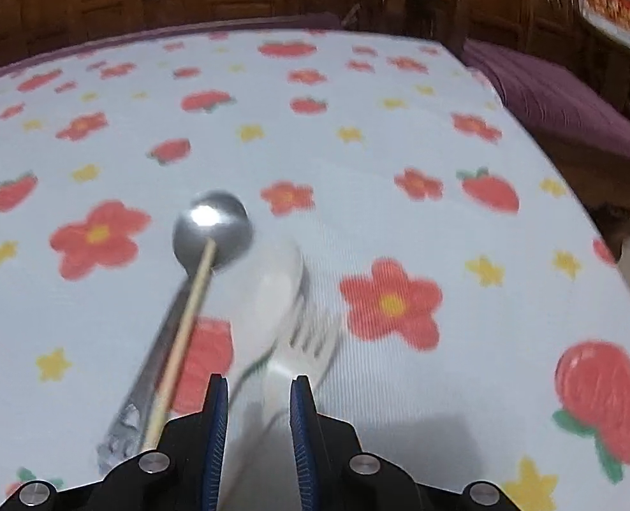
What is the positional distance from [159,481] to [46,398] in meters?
0.127

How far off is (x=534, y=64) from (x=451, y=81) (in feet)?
2.642

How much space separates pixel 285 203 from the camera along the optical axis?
0.247 m

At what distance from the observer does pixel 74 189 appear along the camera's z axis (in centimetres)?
25.4

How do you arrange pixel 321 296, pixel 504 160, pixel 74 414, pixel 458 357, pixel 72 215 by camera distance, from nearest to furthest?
1. pixel 74 414
2. pixel 458 357
3. pixel 321 296
4. pixel 72 215
5. pixel 504 160

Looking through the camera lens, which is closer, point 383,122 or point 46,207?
point 46,207

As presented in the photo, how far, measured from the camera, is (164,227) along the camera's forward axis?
227 millimetres

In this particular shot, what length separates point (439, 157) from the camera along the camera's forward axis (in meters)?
0.302

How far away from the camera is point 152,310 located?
18.5cm

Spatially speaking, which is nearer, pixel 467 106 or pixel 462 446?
pixel 462 446

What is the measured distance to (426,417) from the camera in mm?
156

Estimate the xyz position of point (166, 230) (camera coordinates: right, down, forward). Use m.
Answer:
(-0.089, -0.016, 0.225)

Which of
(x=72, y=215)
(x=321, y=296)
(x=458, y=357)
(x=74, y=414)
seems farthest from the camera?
(x=72, y=215)

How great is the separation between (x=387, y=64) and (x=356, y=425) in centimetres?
44.2

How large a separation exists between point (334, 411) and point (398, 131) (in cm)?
25.1

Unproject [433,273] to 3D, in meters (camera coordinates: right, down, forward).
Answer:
(0.067, 0.009, 0.214)

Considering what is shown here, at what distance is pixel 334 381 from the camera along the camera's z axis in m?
0.166

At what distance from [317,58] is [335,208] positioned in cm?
30.3

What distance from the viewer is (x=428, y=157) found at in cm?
30.0

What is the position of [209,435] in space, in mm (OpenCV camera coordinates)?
(-24, 42, 83)

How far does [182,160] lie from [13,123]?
0.926 ft

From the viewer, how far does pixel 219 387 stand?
0.346 ft

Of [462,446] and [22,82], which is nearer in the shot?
[462,446]
